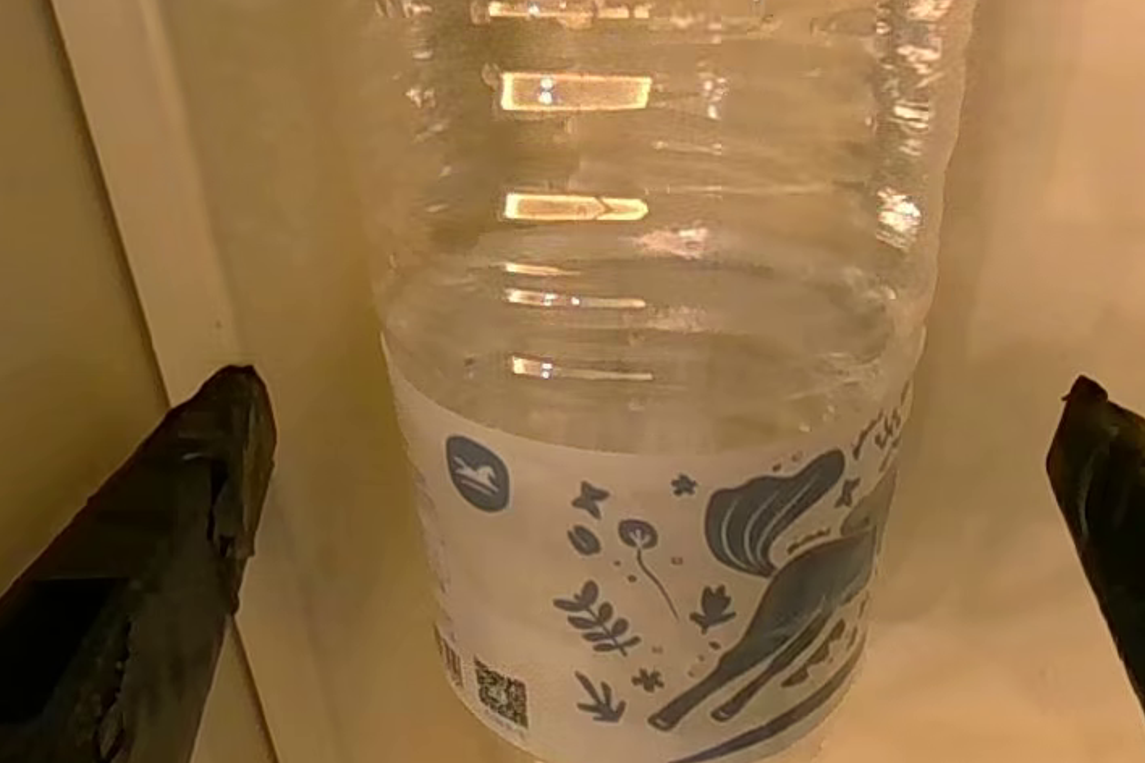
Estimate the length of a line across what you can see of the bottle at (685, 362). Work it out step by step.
Actual size ≈ 6.5 cm
Edges: (385, 362), (917, 362)
Apparent size = 917 - 385 = 532 px
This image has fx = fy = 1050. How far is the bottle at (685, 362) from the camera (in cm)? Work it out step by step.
Depth = focal length · actual size / apparent size = 1050 · 6.5 / 532 = 12.8 cm
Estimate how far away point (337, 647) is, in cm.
15.9
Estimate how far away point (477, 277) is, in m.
0.12
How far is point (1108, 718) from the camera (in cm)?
20.9
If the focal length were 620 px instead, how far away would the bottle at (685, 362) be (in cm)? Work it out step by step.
Depth = focal length · actual size / apparent size = 620 · 6.5 / 532 = 7.6 cm
